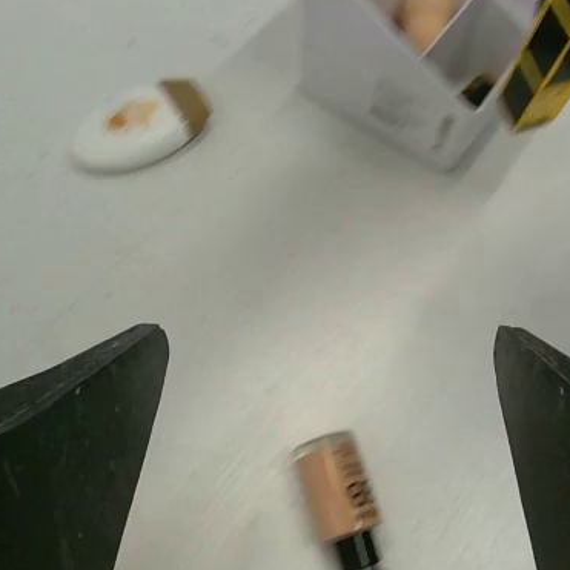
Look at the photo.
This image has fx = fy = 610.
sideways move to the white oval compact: 13.5cm to the left.
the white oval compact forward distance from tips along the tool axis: 26.5cm.
